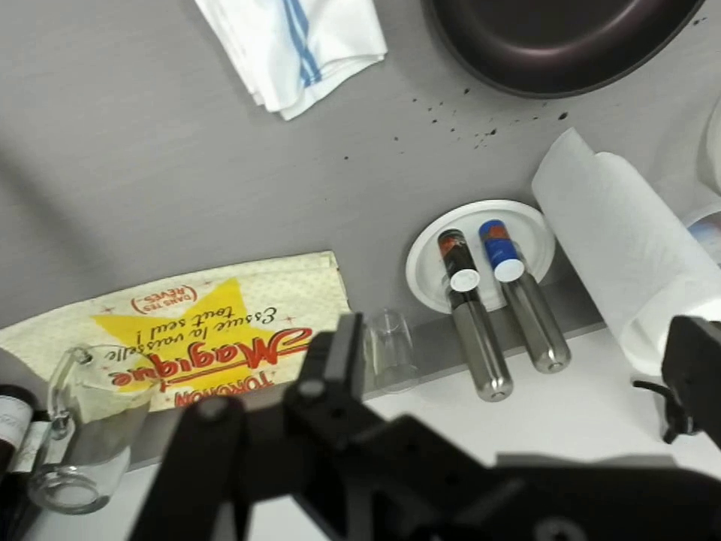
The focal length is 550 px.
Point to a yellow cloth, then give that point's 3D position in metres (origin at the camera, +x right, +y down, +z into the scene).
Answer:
(176, 330), at (-0.274, 0.091, 0.854)

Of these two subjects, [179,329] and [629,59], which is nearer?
[629,59]

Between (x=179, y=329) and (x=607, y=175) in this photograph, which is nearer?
(x=607, y=175)

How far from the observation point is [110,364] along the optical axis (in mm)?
894

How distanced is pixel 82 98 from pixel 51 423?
52.2 centimetres

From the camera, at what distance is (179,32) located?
59.1 centimetres

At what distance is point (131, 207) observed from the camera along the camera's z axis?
2.386ft

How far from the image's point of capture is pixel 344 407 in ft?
0.358

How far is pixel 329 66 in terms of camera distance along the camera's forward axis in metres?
0.594

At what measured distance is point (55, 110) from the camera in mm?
639

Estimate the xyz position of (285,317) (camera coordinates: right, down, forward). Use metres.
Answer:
(-0.113, 0.071, 0.847)

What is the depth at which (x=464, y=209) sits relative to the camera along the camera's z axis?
0.707 meters

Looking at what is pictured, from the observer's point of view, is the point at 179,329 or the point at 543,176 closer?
the point at 543,176

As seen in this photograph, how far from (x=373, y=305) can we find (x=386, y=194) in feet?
0.654

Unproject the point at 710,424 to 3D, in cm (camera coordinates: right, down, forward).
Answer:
(8.8, 3.9, 13.1)

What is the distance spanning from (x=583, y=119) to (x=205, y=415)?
2.185ft

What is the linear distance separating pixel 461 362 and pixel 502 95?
0.389 meters

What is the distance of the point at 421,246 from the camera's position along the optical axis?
722mm
